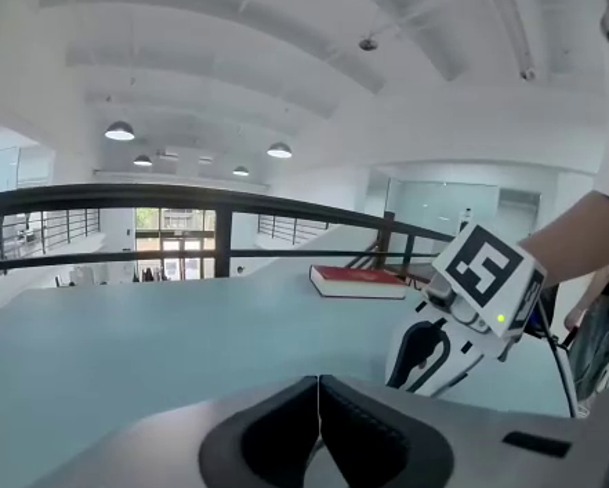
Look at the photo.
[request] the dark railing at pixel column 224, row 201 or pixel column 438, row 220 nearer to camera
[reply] the dark railing at pixel column 224, row 201
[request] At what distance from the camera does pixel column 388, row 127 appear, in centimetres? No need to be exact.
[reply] 342 centimetres
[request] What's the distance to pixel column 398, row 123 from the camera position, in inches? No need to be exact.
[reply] 129 inches
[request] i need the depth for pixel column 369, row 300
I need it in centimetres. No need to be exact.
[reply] 56 centimetres
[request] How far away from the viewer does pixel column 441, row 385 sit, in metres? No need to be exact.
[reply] 0.14 metres
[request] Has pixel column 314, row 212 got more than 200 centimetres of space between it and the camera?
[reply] nope
